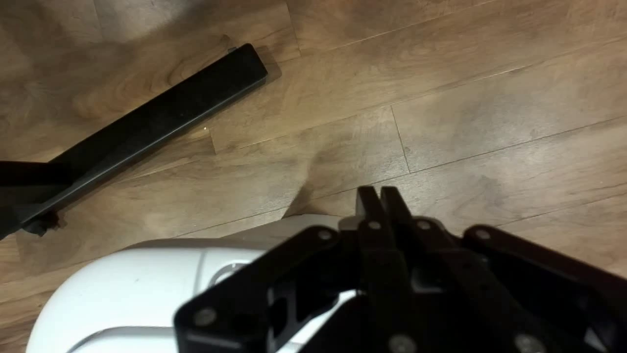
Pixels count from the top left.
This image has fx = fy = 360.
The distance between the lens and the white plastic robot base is 7.9in.
